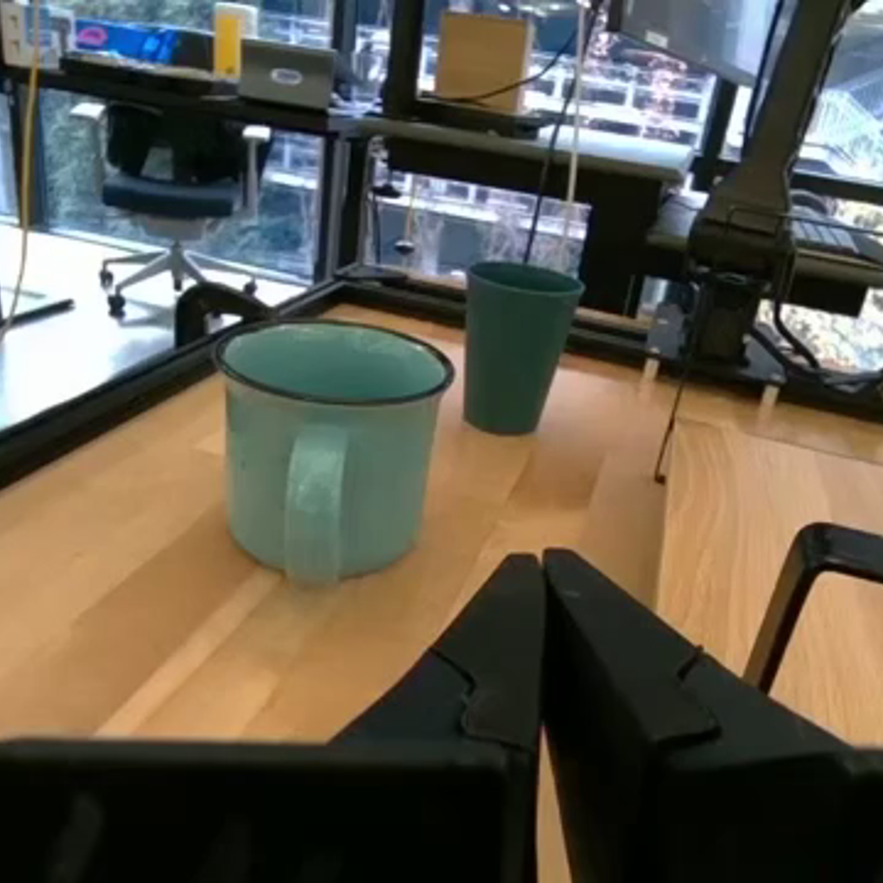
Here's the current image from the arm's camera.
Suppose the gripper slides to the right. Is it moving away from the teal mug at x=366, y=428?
yes
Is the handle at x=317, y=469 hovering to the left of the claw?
yes
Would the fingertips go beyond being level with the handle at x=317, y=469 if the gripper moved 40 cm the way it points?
yes
